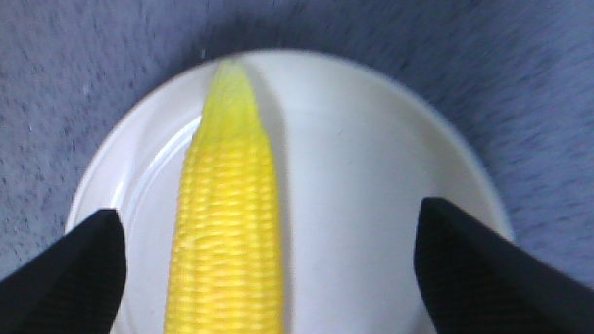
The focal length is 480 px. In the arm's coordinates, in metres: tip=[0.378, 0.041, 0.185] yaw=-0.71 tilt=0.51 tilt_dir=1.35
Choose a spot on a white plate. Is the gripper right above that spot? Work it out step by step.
White plate: at (364, 149)
Going straight down, the gripper lands at: (323, 194)
Error right in the image ≈ 0.019 m
Error up in the image ≈ 0.021 m
Image right, in the arm's axes = (cos(yaw), sin(yaw)) = (cos(-0.71), sin(-0.71)) = (0.758, -0.652)
Image up, in the arm's axes = (-sin(yaw), cos(yaw)) = (0.652, 0.758)
Move = error right * image right + error up * image up = 0.019 * (0.758, -0.652) + 0.021 * (0.652, 0.758) = (0.028, 0.004) m
Goal = tip + move = (0.378, 0.041) + (0.028, 0.004) = (0.406, 0.045) m
Distance to move = sqrt(0.028^2 + 0.004^2) = 0.028 m
Lined up (within 0.02 m)? 0.028 >= 0.02, so no
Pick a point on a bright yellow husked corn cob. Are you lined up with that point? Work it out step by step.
Bright yellow husked corn cob: at (224, 322)
Going straight down, the gripper lands at: (323, 194)
Error right in the image ≈ -0.032 m
Error up in the image ≈ -0.044 m
Image right, in the arm's axes = (cos(yaw), sin(yaw)) = (cos(-0.71), sin(-0.71)) = (0.758, -0.652)
Image up, in the arm's axes = (-sin(yaw), cos(yaw)) = (0.652, 0.758)
Move = error right * image right + error up * image up = -0.032 * (0.758, -0.652) + (-0.044) * (0.652, 0.758) = (-0.053, -0.012) m
Goal = tip + move = (0.378, 0.041) + (-0.053, -0.012) = (0.325, 0.029) m
Distance to move = sqrt((-0.053)^2 + (-0.012)^2) = 0.054 m
Lined up (within 0.02 m)? 0.054 >= 0.02, so no
